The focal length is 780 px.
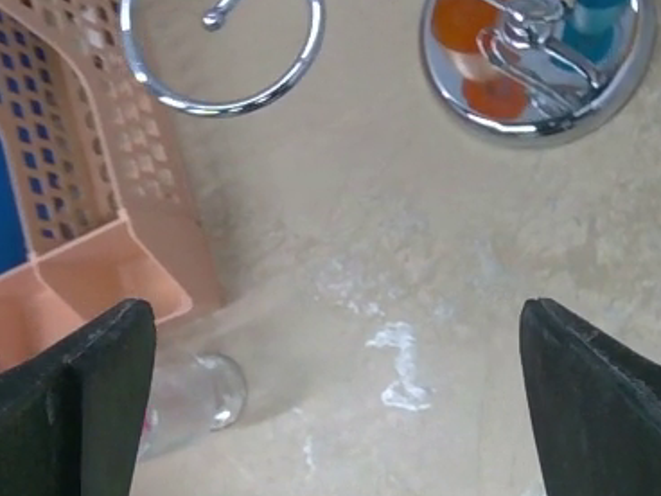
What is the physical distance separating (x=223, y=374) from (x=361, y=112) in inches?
8.22

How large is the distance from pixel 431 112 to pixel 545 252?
12.0cm

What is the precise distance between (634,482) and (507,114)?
1.356 ft

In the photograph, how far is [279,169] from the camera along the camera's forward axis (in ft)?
1.85

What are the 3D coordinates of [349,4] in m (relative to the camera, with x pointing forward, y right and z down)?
(0.549, 0.013, -0.172)

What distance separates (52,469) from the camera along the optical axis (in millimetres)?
99

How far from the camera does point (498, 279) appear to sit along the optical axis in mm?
495

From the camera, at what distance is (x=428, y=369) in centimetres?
51.0

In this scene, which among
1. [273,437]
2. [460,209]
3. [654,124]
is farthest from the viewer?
[273,437]

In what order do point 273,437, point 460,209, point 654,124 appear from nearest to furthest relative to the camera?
1. point 654,124
2. point 460,209
3. point 273,437

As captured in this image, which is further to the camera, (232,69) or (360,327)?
(232,69)

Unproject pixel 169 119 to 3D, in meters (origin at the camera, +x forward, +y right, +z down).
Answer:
(0.599, -0.123, -0.099)

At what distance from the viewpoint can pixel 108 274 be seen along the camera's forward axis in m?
0.59

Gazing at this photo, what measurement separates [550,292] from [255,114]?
9.69 inches

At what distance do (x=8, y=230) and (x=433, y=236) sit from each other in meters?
0.31

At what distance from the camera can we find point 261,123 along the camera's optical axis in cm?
57.1

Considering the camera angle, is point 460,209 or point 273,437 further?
point 273,437

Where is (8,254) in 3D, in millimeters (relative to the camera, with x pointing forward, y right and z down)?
(578, -238, 4)

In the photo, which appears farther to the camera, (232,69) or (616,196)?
(232,69)

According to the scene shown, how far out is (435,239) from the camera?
513 millimetres

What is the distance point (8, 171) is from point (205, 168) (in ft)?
0.48

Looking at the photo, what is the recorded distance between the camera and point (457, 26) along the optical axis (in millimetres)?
496

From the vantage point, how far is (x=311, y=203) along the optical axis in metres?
0.55
